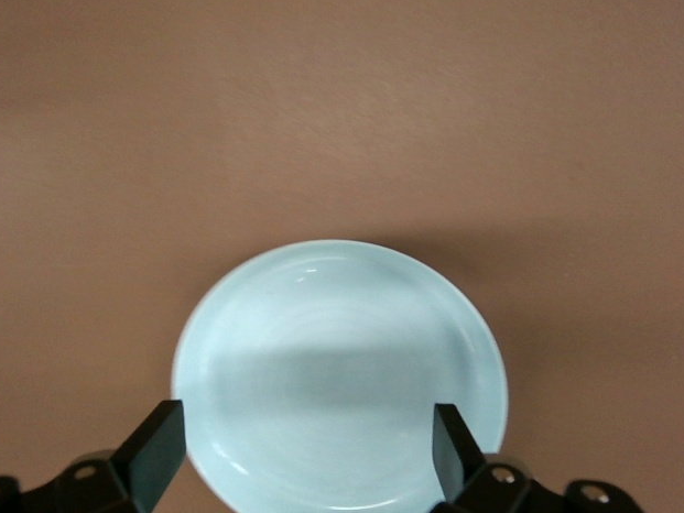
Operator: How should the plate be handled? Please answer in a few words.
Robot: Grip the rim gently and keep it level.
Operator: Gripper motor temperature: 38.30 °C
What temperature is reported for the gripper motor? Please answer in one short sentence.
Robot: The gripper motor temperature is 38.30 °C.
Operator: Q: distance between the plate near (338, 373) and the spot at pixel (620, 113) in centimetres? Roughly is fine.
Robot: 20
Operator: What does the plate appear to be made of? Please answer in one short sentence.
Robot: The plate appears to be made of a smooth, glossy material such as glazed ceramic.
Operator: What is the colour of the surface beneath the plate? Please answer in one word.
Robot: Brown
